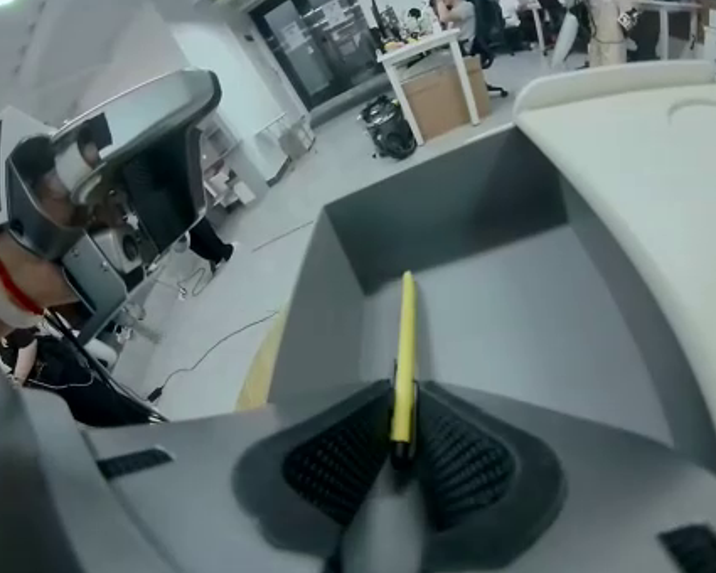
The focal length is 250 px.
Comparing how far pixel (293,63) and pixel (435,42) are from the camera, the nearer is pixel (435,42).
Measured from the camera, the closer of pixel (300,135) and pixel (437,122) is pixel (437,122).
Looking through the camera, pixel (293,48) is about twelve feet away.
In this image, the depth of pixel (221,199) is roughly ten feet.
By my estimate, pixel (250,280) is seven feet from the camera.
